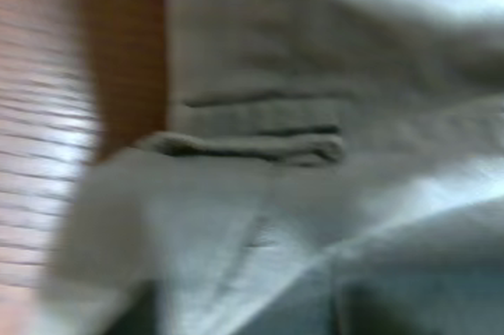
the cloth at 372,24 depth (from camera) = 13.4 centimeters
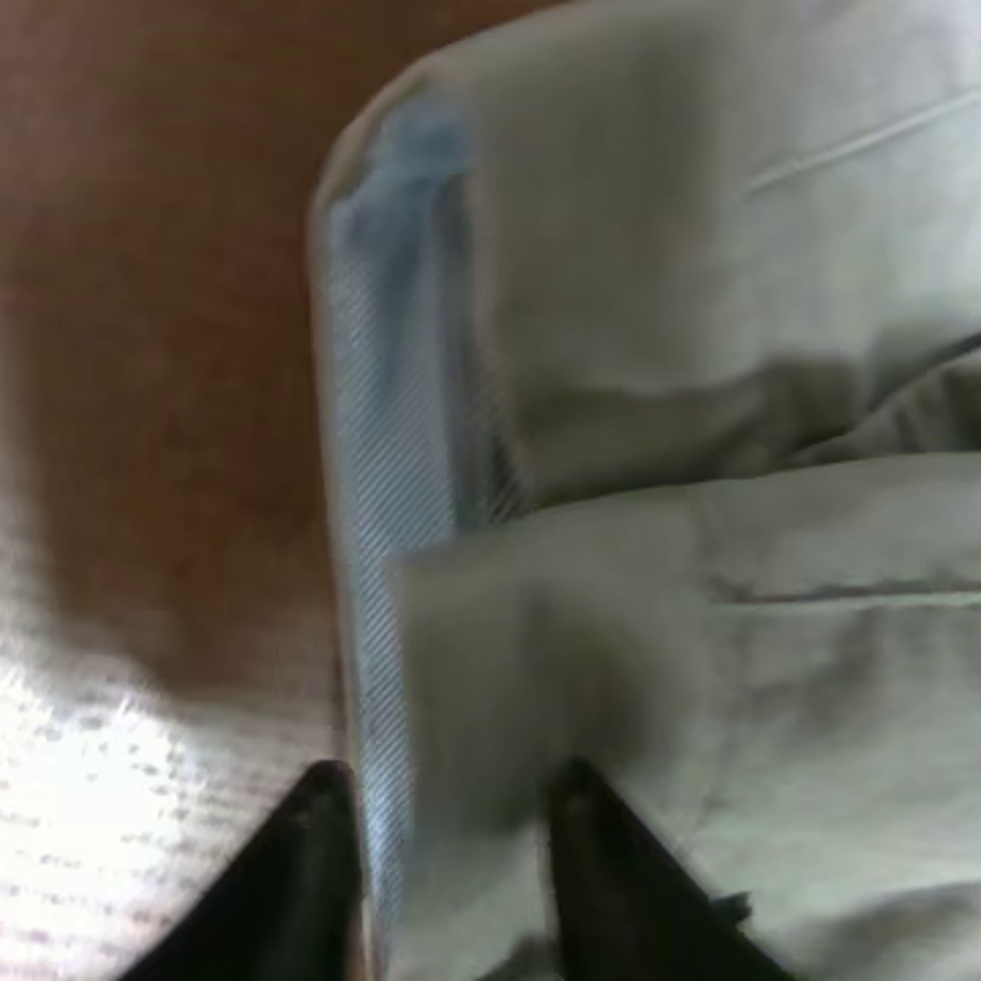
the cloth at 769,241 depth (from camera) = 11.0 centimeters
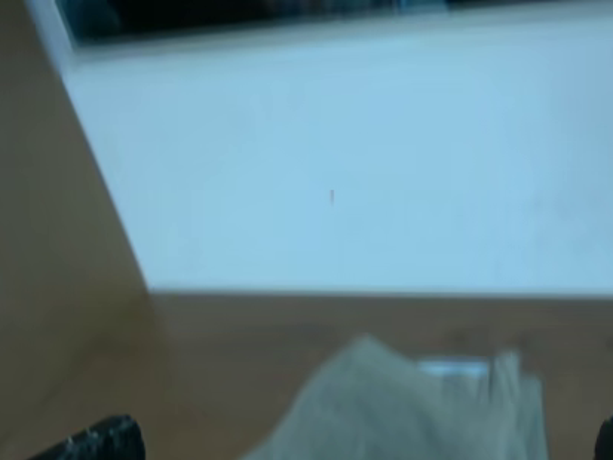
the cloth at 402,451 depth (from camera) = 45.7 centimeters
